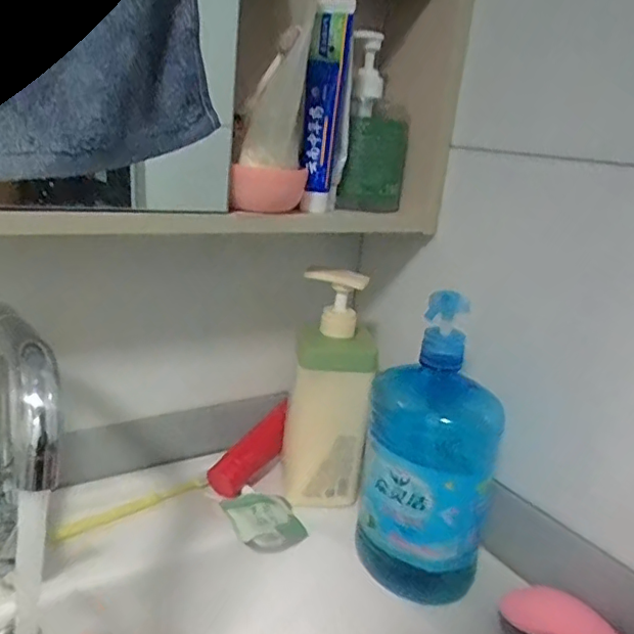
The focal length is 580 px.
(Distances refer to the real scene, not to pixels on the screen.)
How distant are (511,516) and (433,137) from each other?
0.370 m

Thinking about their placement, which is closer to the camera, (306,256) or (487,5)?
(487,5)

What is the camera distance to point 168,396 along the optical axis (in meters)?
0.618

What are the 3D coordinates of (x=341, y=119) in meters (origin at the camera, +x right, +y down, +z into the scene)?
(0.021, -0.173, 0.512)

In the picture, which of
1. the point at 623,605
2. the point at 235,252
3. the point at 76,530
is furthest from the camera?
the point at 235,252

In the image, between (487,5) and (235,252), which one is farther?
(235,252)

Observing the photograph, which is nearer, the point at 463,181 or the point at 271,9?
the point at 271,9

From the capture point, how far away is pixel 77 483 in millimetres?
578

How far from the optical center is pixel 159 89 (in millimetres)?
389

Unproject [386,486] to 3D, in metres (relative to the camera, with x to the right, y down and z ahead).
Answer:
(0.058, 0.142, 0.490)

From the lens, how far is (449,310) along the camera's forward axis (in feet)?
1.536

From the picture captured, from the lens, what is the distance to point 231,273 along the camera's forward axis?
0.627m

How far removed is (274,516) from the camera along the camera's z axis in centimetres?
57.3

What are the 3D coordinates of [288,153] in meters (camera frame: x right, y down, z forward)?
(-0.023, -0.132, 0.472)

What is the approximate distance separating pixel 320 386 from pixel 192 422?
159mm

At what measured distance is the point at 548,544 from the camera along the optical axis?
51.9 centimetres

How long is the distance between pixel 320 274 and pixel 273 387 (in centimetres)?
15.9

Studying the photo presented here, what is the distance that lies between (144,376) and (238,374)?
0.100m

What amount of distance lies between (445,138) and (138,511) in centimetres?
46.7

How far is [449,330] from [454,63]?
0.822ft

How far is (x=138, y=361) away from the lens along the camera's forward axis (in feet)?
1.988

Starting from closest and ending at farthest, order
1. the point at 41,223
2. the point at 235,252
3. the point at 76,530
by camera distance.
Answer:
the point at 41,223 < the point at 76,530 < the point at 235,252

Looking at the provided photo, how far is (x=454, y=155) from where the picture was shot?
566 millimetres
